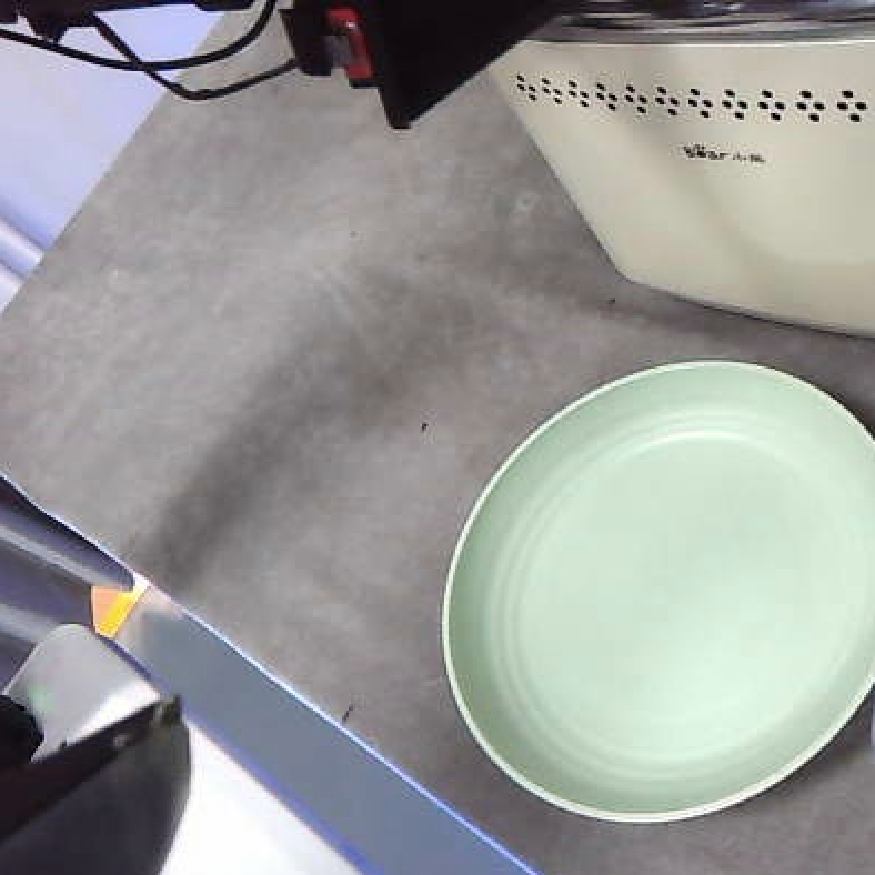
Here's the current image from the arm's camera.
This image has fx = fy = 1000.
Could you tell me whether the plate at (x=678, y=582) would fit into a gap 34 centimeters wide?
yep

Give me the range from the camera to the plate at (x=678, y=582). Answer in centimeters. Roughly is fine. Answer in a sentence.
In this image, the depth of the plate at (x=678, y=582) is roughly 42 centimeters.

